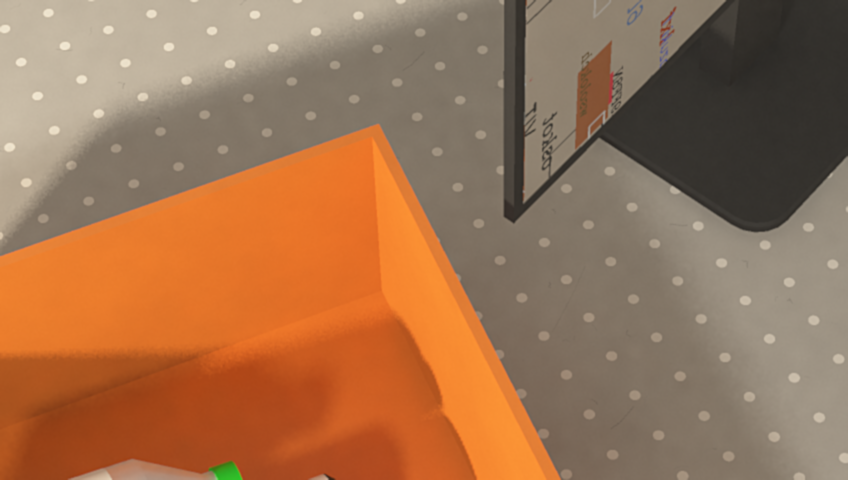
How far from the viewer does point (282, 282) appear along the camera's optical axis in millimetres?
1740

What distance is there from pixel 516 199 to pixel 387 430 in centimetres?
18.2

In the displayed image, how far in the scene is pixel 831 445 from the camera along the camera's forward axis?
5.666 feet

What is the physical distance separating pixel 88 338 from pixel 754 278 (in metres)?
0.425

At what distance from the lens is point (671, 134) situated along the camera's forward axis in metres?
1.848

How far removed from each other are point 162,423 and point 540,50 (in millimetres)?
365

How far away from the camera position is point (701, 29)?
1.739 metres

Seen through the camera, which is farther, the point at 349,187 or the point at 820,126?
the point at 820,126

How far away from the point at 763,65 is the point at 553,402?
0.958 ft

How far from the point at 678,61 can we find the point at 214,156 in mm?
316

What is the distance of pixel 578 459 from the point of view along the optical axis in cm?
172.5

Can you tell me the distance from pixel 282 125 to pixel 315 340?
0.564ft

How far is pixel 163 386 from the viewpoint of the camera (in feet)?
5.765

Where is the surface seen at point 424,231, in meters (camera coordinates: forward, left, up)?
(1.616, 0.000, 0.005)

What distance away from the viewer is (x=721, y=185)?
1.824 m

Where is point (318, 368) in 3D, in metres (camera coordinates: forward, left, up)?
(1.762, 0.066, -0.080)

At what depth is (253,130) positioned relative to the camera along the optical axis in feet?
6.133

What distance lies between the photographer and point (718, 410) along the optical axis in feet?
5.717

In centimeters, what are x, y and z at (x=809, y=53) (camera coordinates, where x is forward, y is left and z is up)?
(188.3, -25.8, 12.5)

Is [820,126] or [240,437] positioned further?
[820,126]
